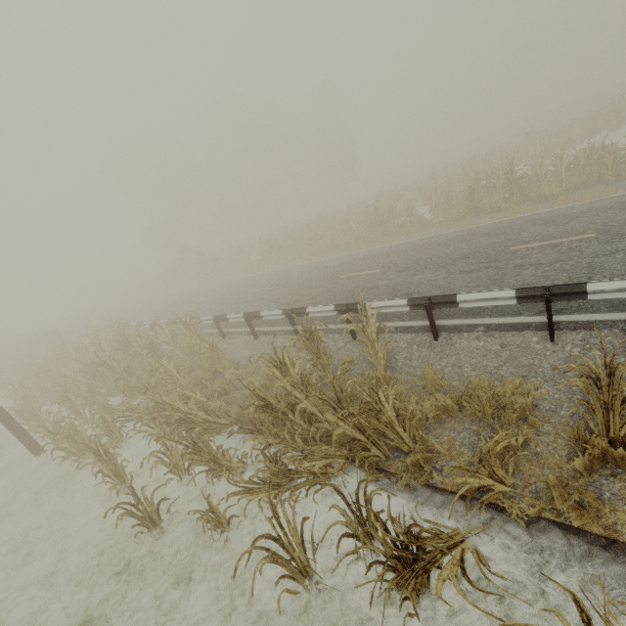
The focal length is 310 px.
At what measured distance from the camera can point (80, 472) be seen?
345 inches

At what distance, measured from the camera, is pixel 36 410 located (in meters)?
12.0

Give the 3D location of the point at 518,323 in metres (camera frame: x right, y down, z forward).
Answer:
(3.90, 0.19, 5.93)

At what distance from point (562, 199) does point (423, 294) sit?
7635mm

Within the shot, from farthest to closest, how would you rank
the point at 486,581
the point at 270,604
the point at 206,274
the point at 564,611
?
the point at 206,274 → the point at 270,604 → the point at 486,581 → the point at 564,611

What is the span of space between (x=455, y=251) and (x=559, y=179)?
718cm

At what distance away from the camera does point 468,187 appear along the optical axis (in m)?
13.9

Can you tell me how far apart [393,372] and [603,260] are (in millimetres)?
4945

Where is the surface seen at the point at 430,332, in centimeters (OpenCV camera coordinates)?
(262, 42, 695)

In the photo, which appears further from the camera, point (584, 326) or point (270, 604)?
point (584, 326)

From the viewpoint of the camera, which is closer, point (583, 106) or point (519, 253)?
point (519, 253)

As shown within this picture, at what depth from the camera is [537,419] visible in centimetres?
421

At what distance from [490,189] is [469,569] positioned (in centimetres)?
1496

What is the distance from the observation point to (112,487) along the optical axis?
643 cm

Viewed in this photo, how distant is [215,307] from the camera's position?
16.3 meters

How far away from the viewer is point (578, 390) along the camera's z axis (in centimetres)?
435

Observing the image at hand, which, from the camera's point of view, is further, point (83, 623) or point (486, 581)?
point (83, 623)

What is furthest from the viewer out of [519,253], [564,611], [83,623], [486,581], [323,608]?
[519,253]

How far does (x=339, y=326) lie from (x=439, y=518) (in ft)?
17.6

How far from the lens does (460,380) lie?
212 inches
